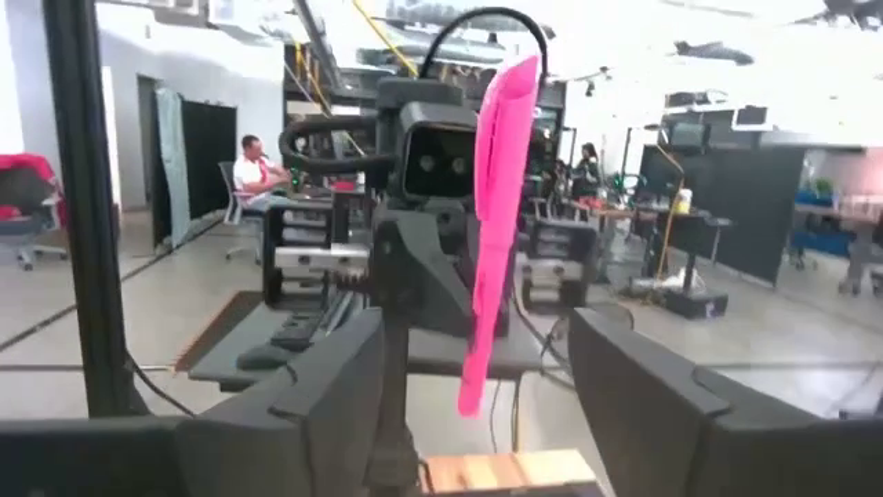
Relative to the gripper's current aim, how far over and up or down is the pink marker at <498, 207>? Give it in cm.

right: 1.1, then up: 1.5

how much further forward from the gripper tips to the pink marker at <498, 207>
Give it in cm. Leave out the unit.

5.5

